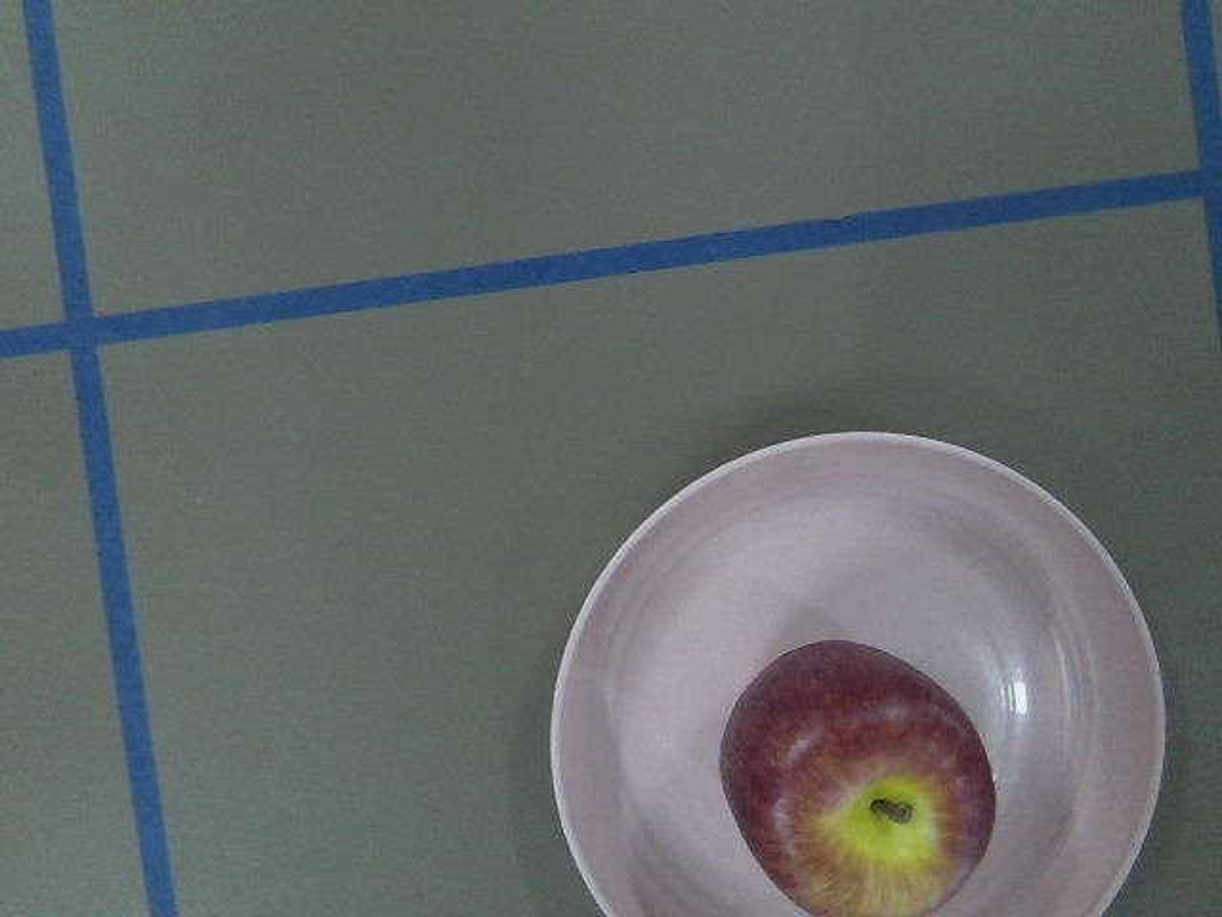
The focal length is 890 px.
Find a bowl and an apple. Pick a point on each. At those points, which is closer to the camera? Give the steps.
Bowl: pixel (905, 545), depth ≈ 29.0 cm
Apple: pixel (854, 765), depth ≈ 24.7 cm
Depths: 24.7 < 29.0
Answer: apple
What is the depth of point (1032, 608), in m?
0.284
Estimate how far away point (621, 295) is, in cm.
29.6
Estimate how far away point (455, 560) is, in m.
0.300
